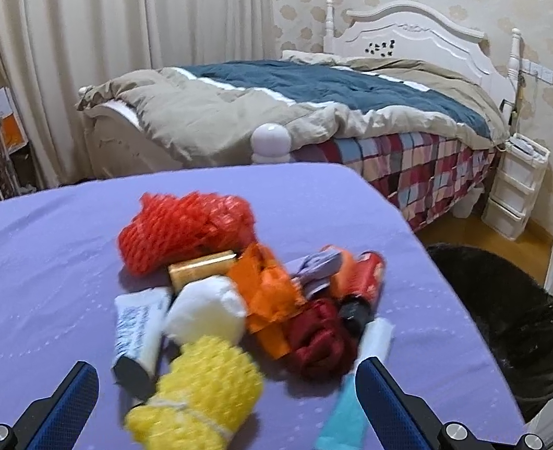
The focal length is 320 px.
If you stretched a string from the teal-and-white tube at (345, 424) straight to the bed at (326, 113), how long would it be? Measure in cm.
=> The distance is about 51.7 cm.
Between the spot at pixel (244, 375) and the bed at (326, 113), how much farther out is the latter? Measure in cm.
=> Roughly 42.4 cm.
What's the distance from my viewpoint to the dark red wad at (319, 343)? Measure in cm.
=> The dark red wad at (319, 343) sits about 16.3 cm away.
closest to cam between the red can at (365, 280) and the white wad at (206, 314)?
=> The nearer one is the white wad.
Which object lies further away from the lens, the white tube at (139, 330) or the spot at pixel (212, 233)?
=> The spot at pixel (212, 233) lies farther out.
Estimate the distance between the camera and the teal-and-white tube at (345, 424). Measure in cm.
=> That's 14.1 cm.
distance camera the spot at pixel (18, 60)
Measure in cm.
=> 117.0 cm, roughly.
